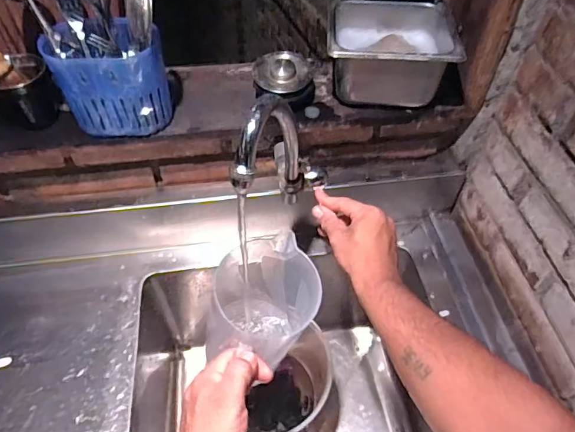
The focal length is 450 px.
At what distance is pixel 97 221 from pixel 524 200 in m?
0.66

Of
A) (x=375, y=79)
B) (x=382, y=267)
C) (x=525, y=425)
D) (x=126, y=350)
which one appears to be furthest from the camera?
(x=126, y=350)

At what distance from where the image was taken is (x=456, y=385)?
0.37 m

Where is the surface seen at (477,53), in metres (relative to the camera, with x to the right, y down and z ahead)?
(0.261, -0.224, 0.603)

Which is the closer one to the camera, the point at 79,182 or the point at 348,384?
the point at 79,182

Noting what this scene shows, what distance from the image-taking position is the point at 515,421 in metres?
0.33

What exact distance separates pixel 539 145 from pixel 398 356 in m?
0.34

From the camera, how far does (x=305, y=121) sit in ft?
2.05

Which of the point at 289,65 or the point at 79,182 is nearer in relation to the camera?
the point at 289,65

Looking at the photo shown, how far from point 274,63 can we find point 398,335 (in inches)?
15.77

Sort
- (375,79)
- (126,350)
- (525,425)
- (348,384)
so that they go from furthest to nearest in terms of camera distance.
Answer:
(348,384)
(126,350)
(375,79)
(525,425)

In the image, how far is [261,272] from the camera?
21.70 inches

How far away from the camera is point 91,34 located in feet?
1.78

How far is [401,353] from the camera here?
42.9 centimetres

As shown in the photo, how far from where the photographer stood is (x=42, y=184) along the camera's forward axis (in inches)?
27.01

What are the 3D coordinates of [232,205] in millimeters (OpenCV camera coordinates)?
(-91, -18, 740)

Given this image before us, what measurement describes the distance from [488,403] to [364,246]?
214 millimetres

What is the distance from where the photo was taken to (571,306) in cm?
54.1

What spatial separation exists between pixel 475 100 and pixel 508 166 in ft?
0.35

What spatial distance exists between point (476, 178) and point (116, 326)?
2.005 feet

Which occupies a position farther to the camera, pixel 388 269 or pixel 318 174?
pixel 318 174

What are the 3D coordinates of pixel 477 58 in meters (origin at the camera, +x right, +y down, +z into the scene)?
(0.262, -0.218, 0.606)

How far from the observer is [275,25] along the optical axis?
2.05m
